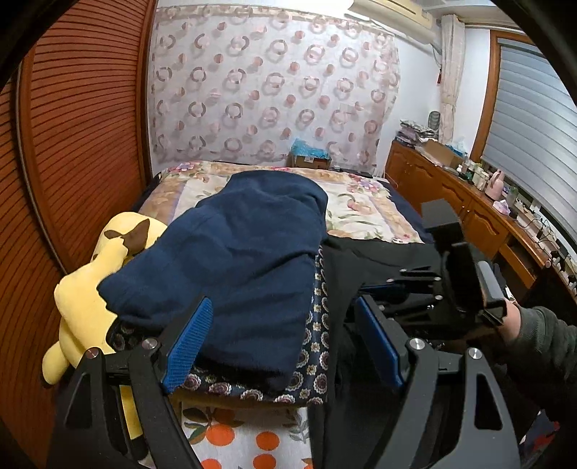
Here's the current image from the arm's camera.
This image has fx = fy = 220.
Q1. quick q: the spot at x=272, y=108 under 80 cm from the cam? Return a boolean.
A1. False

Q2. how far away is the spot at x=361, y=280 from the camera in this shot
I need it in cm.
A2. Approx. 28.6 cm

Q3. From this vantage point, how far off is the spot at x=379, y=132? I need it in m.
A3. Approx. 1.765 m

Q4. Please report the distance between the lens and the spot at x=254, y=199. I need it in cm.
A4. Approx. 25.9 cm

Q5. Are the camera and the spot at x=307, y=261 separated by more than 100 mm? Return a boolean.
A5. True

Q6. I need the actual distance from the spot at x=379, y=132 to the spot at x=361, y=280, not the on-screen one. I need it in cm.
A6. Approx. 200.1 cm

